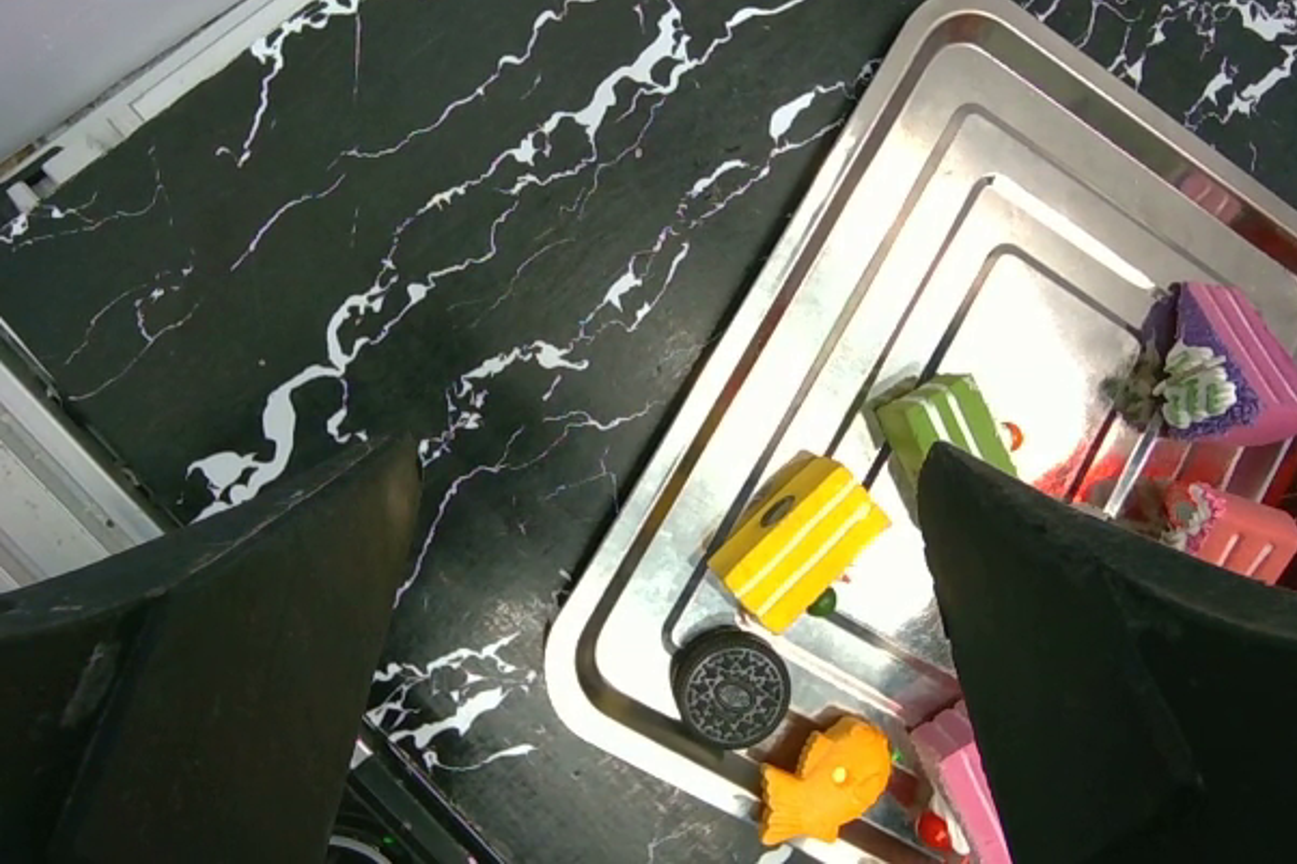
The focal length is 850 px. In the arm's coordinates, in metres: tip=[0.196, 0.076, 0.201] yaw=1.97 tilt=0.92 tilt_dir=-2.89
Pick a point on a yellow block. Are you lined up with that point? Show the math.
Yellow block: at (798, 541)
Where the gripper would land if lowered straight down: (582, 414)
Offset right in the image ≈ 0.079 m
Offset up in the image ≈ -0.046 m
Image right, in the arm's axes = (cos(yaw), sin(yaw)) = (cos(1.97), sin(1.97)) = (-0.389, 0.921)
Image up, in the arm's axes = (-sin(yaw), cos(yaw)) = (-0.921, -0.389)
Move = offset right × image right + offset up × image up = 0.079 × (-0.389, 0.921) + (-0.046) × (-0.921, -0.389) = (0.012, 0.091) m
Target = tip + move = (0.196, 0.076) + (0.012, 0.091) = (0.208, 0.167) m
Distance to move = √(0.012² + 0.091²) = 0.092 m
Lined up (within 0.02 m)? 0.092 ≥ 0.02, so no
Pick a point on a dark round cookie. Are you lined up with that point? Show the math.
Dark round cookie: at (729, 679)
Where the gripper would land if lowered straight down: (582, 414)
Offset right in the image ≈ 0.058 m
Offset up in the image ≈ -0.102 m
Image right, in the arm's axes = (cos(yaw), sin(yaw)) = (cos(1.97), sin(1.97)) = (-0.389, 0.921)
Image up, in the arm's axes = (-sin(yaw), cos(yaw)) = (-0.921, -0.389)
Move = offset right × image right + offset up × image up = 0.058 × (-0.389, 0.921) + (-0.102) × (-0.921, -0.389) = (0.071, 0.093) m
Target = tip + move = (0.196, 0.076) + (0.071, 0.093) = (0.267, 0.169) m
Distance to move = √(0.071² + 0.093²) = 0.117 m
Lined up (within 0.02 m)? 0.117 ≥ 0.02, so no
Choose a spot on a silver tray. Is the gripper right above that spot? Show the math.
Silver tray: at (998, 216)
Where the gripper would land if lowered straight down: (582, 414)
Offset right in the image ≈ 0.179 m
Offset up in the image ≈ 0.086 m
Image right, in the arm's axes = (cos(yaw), sin(yaw)) = (cos(1.97), sin(1.97)) = (-0.389, 0.921)
Image up, in the arm's axes = (-sin(yaw), cos(yaw)) = (-0.921, -0.389)
Move = offset right × image right + offset up × image up = 0.179 × (-0.389, 0.921) + 0.086 × (-0.921, -0.389) = (-0.149, 0.131) m
Target = tip + move = (0.196, 0.076) + (-0.149, 0.131) = (0.047, 0.207) m
Distance to move = √((-0.149)² + 0.131²) = 0.198 m
Lined up (within 0.02 m)? 0.198 ≥ 0.02, so no
